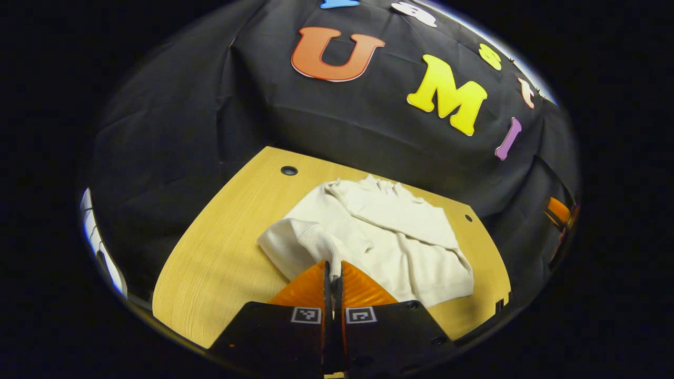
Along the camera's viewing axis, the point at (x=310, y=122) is 56.8 cm out.
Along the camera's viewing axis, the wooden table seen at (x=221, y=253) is 22.8 cm out.
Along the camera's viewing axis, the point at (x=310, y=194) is 39.7 cm out.
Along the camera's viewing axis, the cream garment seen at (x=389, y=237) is 35.7 cm out.
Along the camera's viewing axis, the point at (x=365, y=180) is 53.7 cm out.
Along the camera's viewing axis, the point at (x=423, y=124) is 53.3 cm out.
